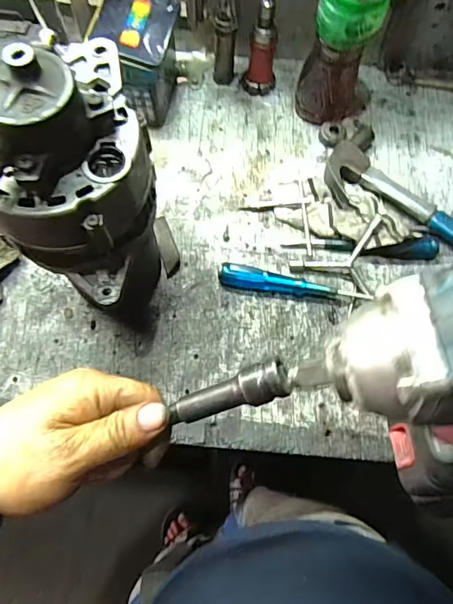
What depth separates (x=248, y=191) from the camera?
0.62m

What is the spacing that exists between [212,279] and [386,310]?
0.39 m

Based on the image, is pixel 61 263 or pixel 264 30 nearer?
pixel 61 263

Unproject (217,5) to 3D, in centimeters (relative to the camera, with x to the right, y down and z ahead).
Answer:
(-1.3, -39.9, 58.9)

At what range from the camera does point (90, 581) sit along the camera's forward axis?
1.28 metres

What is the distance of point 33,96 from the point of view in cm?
28.3

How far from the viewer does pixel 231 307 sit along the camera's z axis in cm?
57.1

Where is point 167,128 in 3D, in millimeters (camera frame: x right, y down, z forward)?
(-85, -253, 654)

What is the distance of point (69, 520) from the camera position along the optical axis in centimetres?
128.4

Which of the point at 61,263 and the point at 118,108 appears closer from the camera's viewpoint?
the point at 118,108

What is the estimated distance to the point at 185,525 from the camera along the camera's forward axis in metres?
1.23

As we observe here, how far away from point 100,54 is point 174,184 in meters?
0.27

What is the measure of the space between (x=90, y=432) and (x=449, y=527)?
1.43 metres

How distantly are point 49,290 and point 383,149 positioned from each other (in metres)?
0.50

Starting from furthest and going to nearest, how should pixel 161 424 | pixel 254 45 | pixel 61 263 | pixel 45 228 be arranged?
pixel 254 45 > pixel 61 263 > pixel 45 228 > pixel 161 424

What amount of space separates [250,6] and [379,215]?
337 millimetres

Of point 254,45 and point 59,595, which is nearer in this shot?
point 254,45

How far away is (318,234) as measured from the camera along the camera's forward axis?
0.60m

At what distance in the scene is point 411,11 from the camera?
1.981 ft

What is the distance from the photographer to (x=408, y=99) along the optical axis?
68.3cm

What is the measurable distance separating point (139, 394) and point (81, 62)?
26.7 centimetres

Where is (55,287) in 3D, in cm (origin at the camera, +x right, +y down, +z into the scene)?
(-21.1, -1.9, 57.0)

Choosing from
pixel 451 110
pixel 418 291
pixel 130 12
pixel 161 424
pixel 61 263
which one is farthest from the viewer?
pixel 451 110
